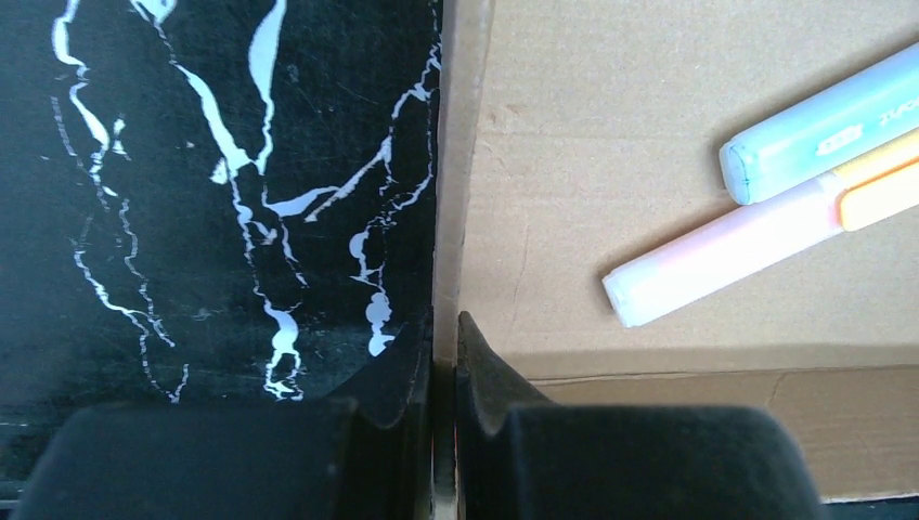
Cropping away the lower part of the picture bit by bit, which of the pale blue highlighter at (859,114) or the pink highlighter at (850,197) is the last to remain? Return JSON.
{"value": "the pale blue highlighter"}
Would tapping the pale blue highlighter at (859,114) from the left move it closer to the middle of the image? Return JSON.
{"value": "no"}
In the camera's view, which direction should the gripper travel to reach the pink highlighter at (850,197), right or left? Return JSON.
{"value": "right"}
